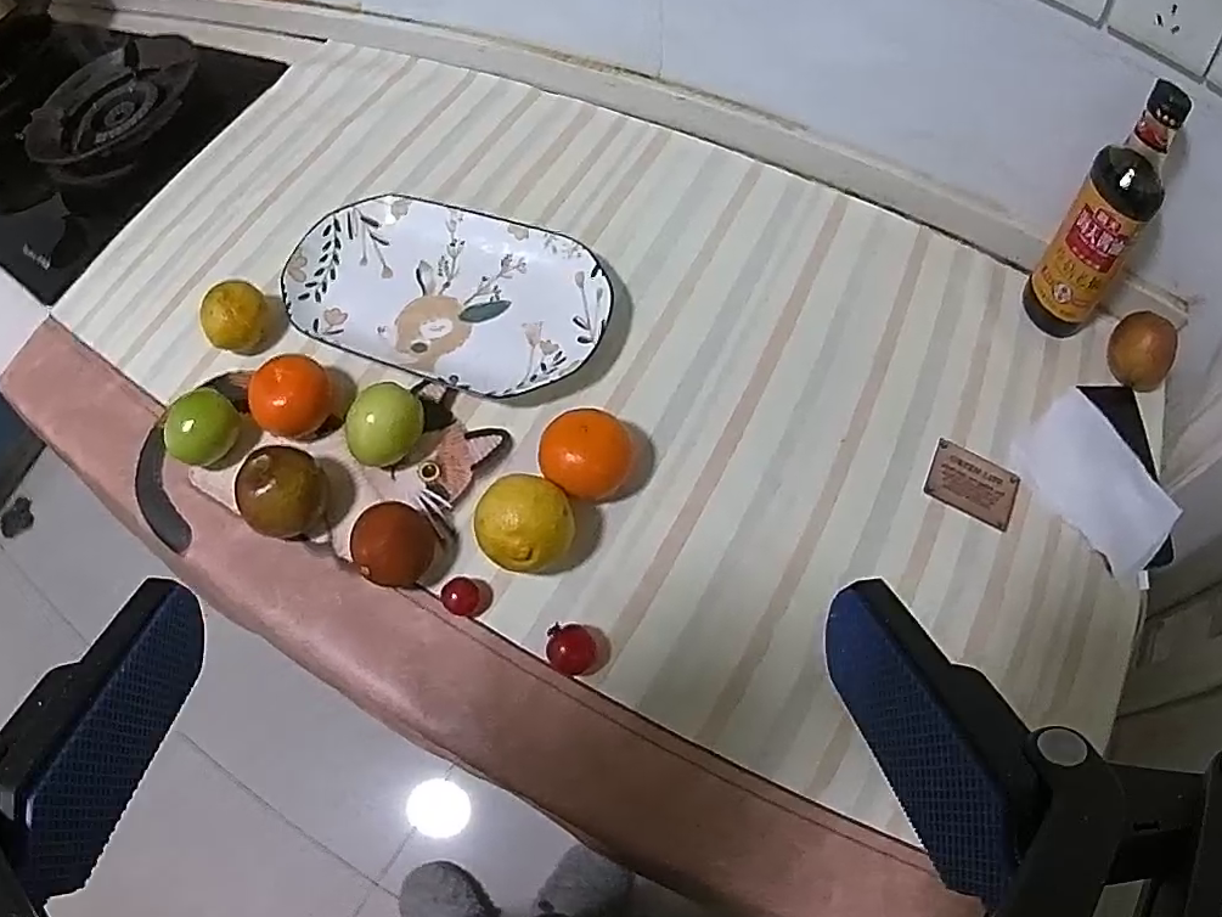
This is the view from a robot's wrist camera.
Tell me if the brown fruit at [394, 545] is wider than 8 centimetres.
No
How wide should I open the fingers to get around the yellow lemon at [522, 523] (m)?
0.062 metres
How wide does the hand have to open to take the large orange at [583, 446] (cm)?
6.3 centimetres
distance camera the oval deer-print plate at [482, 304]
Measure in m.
0.600 metres
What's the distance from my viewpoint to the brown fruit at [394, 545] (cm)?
46.2 centimetres
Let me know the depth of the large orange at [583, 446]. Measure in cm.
48.2 centimetres
